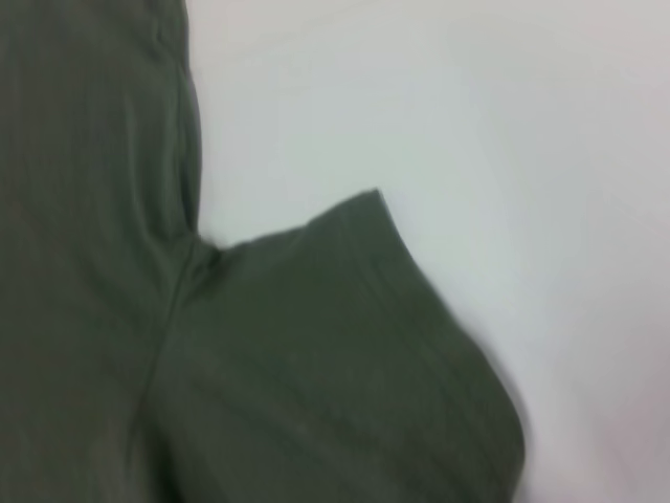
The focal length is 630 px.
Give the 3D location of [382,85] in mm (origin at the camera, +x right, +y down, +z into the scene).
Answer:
(20, -81, 305)

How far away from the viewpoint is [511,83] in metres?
0.283

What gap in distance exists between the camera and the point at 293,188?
11.69 inches

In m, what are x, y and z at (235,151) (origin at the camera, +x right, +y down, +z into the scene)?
(-0.053, -0.051, 0.317)

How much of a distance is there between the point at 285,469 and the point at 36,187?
0.708 ft

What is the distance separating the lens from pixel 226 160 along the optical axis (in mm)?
317

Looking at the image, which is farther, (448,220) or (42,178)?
(42,178)

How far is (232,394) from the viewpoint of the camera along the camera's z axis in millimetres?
262

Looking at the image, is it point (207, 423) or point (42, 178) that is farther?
point (42, 178)

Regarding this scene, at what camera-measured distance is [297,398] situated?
10.02 inches

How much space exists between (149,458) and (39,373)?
7.4 centimetres

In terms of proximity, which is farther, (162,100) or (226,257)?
(162,100)

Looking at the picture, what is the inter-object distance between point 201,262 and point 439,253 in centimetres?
11.1

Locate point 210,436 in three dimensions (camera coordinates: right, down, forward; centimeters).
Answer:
(-5.3, 7.4, 25.8)

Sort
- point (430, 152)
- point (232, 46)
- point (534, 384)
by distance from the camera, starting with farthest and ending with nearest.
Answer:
point (232, 46)
point (430, 152)
point (534, 384)

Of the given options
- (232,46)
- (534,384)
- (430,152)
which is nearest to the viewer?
(534,384)

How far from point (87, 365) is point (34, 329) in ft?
0.132

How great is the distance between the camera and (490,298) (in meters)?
0.247

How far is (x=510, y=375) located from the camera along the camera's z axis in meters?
0.235

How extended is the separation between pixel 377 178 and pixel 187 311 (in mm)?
104

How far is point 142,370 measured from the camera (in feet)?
0.916

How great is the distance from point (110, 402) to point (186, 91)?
16.7cm

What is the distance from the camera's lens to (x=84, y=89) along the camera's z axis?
373 millimetres
